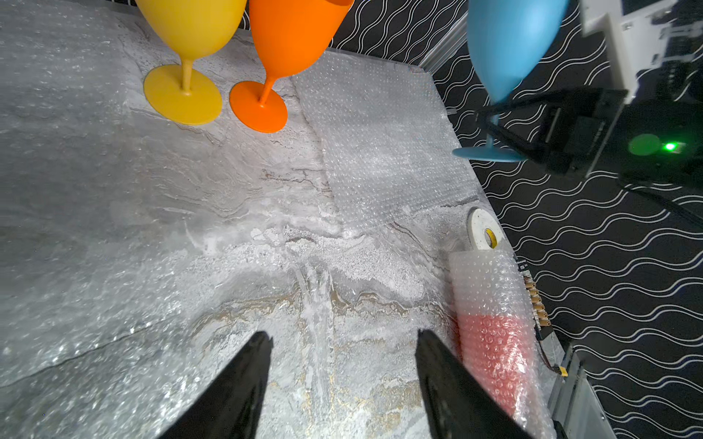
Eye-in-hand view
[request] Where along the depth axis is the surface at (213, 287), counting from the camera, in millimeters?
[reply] roughly 231 millimeters
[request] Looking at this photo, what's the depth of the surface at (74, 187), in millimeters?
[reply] roughly 201 millimeters
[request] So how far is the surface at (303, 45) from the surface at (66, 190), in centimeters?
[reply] roughly 22.7 centimeters
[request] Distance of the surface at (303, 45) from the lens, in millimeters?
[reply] roughly 226 millimeters
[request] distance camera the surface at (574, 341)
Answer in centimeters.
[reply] roughly 56.0 centimeters
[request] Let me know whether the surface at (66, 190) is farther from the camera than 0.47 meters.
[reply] nope
